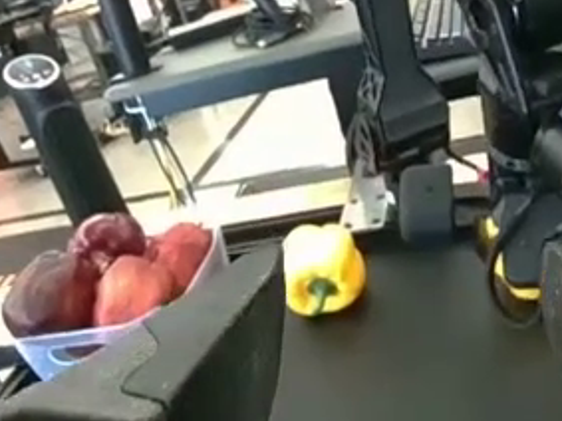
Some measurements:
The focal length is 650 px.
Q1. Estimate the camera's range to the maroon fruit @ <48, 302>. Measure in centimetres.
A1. Close to 50.9 centimetres.

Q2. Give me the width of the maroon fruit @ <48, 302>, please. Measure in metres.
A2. Approximately 0.072 metres.

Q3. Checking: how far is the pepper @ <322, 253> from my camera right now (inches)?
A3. It's 22.2 inches away.

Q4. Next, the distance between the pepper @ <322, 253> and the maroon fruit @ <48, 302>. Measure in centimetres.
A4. approx 22.5 centimetres

